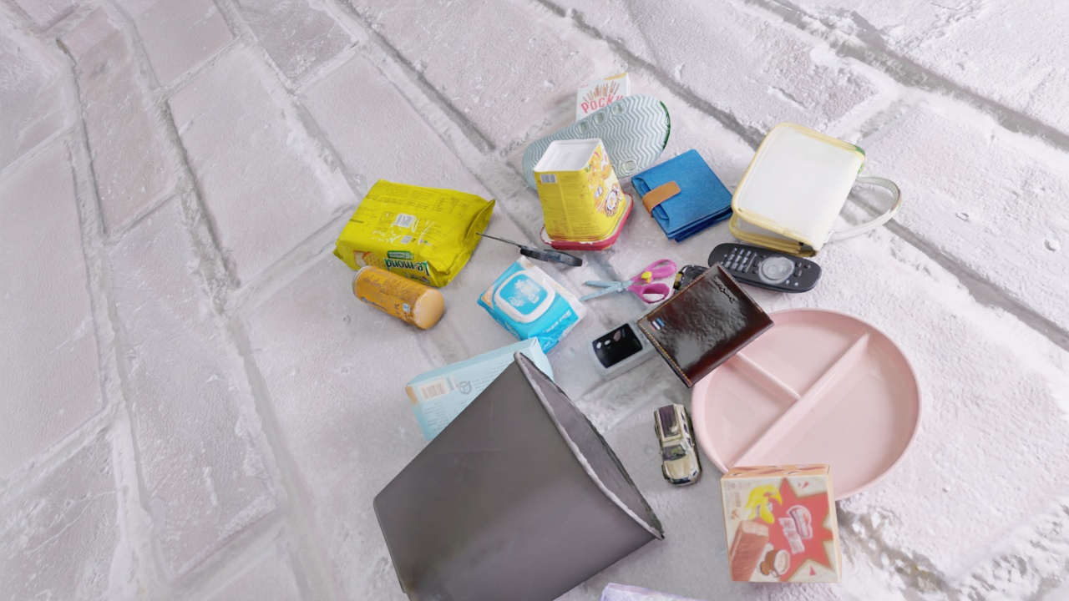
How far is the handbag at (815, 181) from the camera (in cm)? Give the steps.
Opposite edges: (750, 160), (896, 213)
Real size parallel to the image plane: about 19.0 cm
Size in pixels = sqrt((896 - 750)^2 + (213 - 160)^2) = 155 px
Focal length: about 770 px
Depth = focal length * real size / size in pixels = 770 * 19.0 / 155 = 94.4 cm
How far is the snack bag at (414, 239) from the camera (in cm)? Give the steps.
Opposite edges: (350, 218), (477, 246)
Real size parallel to the image plane: about 20.1 cm
Size in pixels = sqrt((477 - 350)^2 + (246 - 218)^2) = 130 px
Depth = focal length * real size / size in pixels = 770 * 20.1 / 130 = 119.1 cm
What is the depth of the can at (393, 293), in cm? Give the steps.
Opposite edges: (355, 275), (442, 316)
Real size parallel to the image plane: about 14.0 cm
Size in pixels = sqrt((442 - 355)^2 + (316 - 275)^2) = 96 px
Depth = focal length * real size / size in pixels = 770 * 14.0 / 96 = 112.3 cm
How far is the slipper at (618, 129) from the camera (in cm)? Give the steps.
Opposite edges: (529, 185), (669, 115)
Real size parallel to the image plane: about 22.7 cm
Size in pixels = sqrt((669 - 529)^2 + (185 - 115)^2) = 157 px
Depth = focal length * real size / size in pixels = 770 * 22.7 / 157 = 111.3 cm
